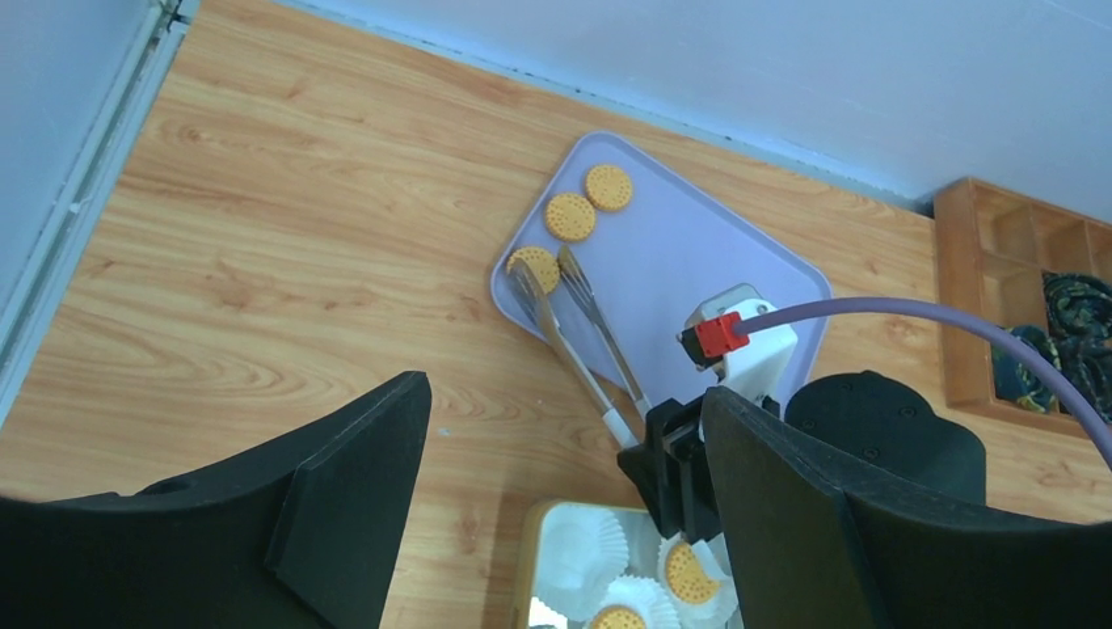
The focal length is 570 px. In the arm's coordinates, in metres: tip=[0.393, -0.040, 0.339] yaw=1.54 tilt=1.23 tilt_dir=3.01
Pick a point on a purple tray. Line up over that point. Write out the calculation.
Purple tray: pixel (673, 249)
Spot straight below the gripper: (455, 475)
Offset right in the image ~ 0.191 m
Offset up in the image ~ 0.219 m
Image right, in the arm's axes = (cos(yaw), sin(yaw)) = (cos(1.54), sin(1.54)) = (0.031, 1.000)
Image up, in the arm's axes = (-sin(yaw), cos(yaw)) = (-1.000, 0.031)
Move = offset right * image right + offset up * image up = 0.191 * (0.031, 1.000) + 0.219 * (-1.000, 0.031) = (-0.213, 0.198) m
Goal = tip + move = (0.393, -0.040) + (-0.213, 0.198) = (0.180, 0.158) m
Length of the move = sqrt((-0.213)**2 + 0.198**2) = 0.291 m
Lined up already (within 0.02 m)? 0.291 >= 0.02, so no
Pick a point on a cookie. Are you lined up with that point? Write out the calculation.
Cookie: pixel (569, 210)
Spot straight below the gripper: (455, 475)
Offset right in the image ~ 0.083 m
Offset up in the image ~ 0.239 m
Image right, in the arm's axes = (cos(yaw), sin(yaw)) = (cos(1.54), sin(1.54)) = (0.031, 1.000)
Image up, in the arm's axes = (-sin(yaw), cos(yaw)) = (-1.000, 0.031)
Move = offset right * image right + offset up * image up = 0.083 * (0.031, 1.000) + 0.239 * (-1.000, 0.031) = (-0.236, 0.090) m
Goal = tip + move = (0.393, -0.040) + (-0.236, 0.090) = (0.157, 0.050) m
Length of the move = sqrt((-0.236)**2 + 0.090**2) = 0.253 m
Lined up (within 0.02 m)? 0.253 >= 0.02, so no
